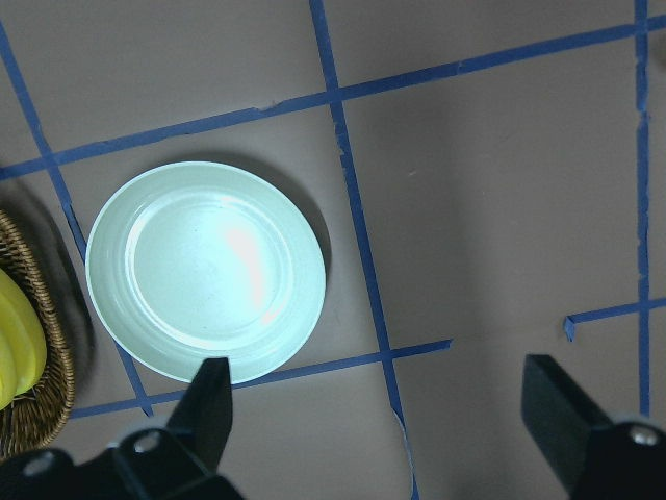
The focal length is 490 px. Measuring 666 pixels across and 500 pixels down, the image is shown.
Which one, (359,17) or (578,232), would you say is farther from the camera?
(578,232)

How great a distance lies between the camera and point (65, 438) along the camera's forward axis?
19.05 inches

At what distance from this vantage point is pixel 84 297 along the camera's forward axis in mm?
435

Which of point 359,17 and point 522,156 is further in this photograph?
point 522,156

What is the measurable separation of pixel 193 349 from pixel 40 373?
13.2cm

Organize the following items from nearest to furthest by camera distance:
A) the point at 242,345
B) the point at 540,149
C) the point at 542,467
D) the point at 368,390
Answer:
the point at 540,149
the point at 242,345
the point at 368,390
the point at 542,467

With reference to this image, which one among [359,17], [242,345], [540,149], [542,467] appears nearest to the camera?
[359,17]

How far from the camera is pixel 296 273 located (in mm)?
414

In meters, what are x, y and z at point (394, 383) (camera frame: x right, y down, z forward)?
(0.052, 0.129, 0.465)

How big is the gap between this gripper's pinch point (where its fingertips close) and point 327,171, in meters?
0.263

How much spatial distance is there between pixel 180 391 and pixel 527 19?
0.439 m

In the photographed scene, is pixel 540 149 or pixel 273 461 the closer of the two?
pixel 540 149

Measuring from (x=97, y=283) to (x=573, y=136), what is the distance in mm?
411

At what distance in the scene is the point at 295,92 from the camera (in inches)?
14.98

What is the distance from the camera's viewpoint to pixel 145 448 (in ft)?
0.316

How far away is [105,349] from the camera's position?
0.452 metres

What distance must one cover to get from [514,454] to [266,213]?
34.9 centimetres

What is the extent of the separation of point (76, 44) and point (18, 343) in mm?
243

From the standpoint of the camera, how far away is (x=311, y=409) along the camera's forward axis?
473 millimetres

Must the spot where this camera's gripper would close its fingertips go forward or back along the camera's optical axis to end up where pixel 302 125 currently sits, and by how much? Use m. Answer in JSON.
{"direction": "forward", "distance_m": 0.230}

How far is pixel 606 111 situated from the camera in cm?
38.7

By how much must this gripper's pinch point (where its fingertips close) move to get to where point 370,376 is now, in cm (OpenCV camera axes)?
(1.7, 8.3, 30.3)

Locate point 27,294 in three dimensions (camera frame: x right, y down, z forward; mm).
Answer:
(-272, 39, 420)

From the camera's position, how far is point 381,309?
0.440m

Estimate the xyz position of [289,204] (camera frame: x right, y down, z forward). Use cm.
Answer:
(-4.0, -3.5, 38.3)

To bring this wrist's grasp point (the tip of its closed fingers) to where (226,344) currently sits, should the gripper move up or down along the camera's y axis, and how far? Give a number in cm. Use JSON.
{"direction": "down", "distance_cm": 4.8}

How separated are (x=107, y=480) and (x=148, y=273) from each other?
348mm
